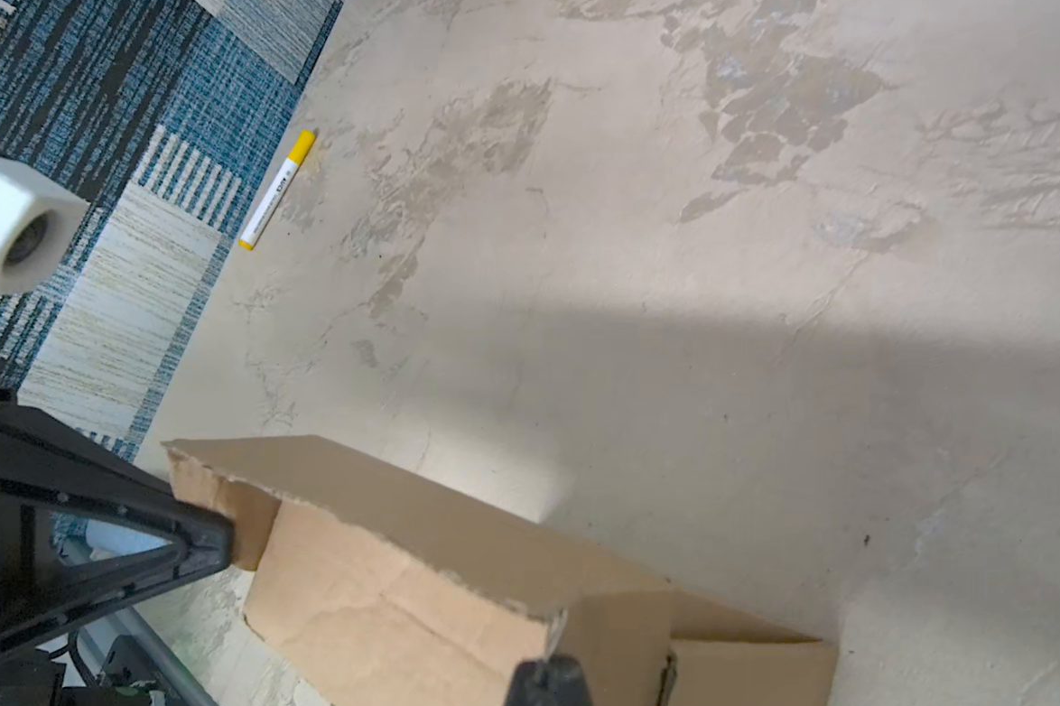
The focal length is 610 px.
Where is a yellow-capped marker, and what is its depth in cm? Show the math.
Position in the image: (303, 145)
Endpoints: (243, 246), (310, 131)
Size in pixels = √((310 − 243)² + (246 − 131)²) = 133 px
Real size ≈ 14.0 cm
Depth = focal length × real size ÷ size in pixels = 610 × 14.0 ÷ 133 = 64.2 cm
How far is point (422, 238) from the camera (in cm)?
49.6
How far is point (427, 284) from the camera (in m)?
0.470
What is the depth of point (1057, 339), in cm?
23.5
